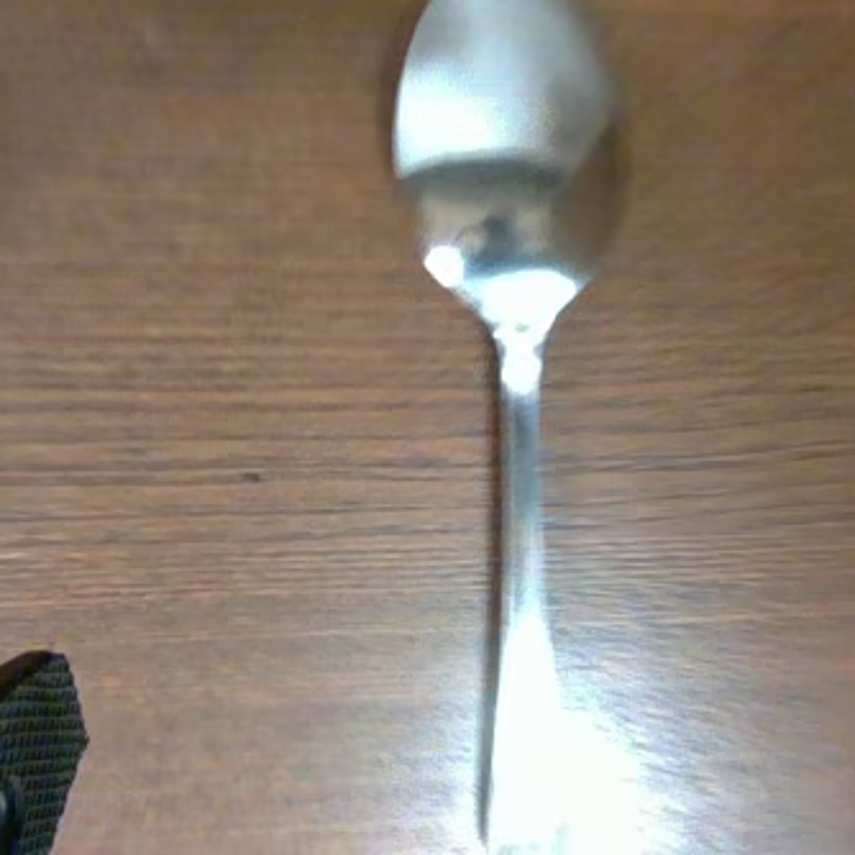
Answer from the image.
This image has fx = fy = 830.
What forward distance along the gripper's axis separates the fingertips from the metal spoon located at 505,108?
Around 0.092 m forward.
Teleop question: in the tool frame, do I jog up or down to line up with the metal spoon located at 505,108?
It's up in the gripper's frame.
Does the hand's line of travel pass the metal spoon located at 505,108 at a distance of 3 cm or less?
No
